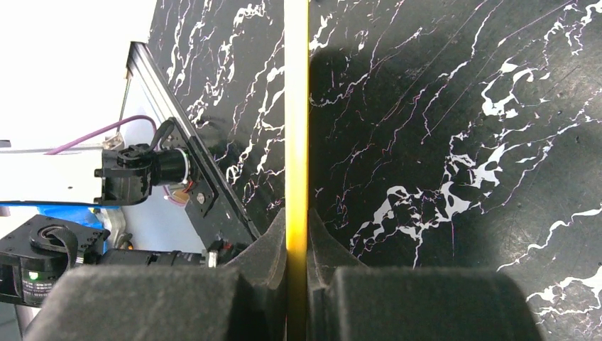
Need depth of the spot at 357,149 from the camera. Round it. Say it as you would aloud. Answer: Thirty-two centimetres
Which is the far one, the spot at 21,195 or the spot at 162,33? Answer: The spot at 162,33
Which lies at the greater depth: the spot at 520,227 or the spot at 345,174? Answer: The spot at 345,174
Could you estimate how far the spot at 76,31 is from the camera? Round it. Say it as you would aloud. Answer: Fifty-eight centimetres
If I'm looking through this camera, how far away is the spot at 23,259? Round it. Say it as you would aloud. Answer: Twenty-seven centimetres
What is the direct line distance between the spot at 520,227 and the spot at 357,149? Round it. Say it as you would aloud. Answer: Sixteen centimetres
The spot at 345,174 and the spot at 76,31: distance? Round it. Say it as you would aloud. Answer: Sixty centimetres
